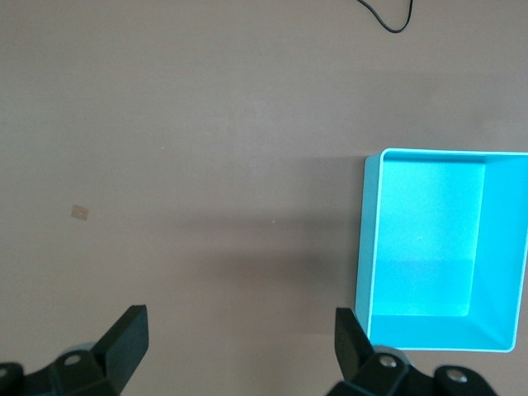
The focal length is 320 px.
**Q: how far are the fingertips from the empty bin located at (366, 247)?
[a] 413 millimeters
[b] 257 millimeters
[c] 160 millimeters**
a

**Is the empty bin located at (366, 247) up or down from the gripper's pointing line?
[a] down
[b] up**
a

